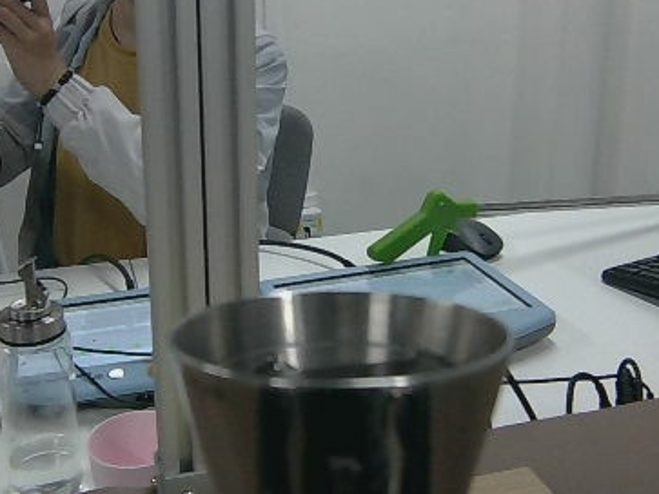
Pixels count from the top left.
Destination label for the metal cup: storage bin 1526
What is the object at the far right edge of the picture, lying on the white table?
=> It is a black keyboard, only partly in view.
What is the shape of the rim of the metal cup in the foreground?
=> Round.
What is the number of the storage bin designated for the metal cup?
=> Storage bin 1526.
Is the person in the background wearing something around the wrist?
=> Yes, the person is wearing a dark bracelet around the wrist.
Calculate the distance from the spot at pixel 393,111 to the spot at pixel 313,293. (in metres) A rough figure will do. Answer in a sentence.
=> The distance separating the spot at pixel 393,111 and the spot at pixel 313,293 is roughly 2.56 m.
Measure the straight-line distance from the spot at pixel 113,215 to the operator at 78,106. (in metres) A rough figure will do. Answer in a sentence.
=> The vector from the spot at pixel 113,215 to the operator at 78,106 has a length of 0.28 m.
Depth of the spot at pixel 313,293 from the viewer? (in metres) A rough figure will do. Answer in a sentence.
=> The distance between the lens and the spot at pixel 313,293 is 0.14 m.
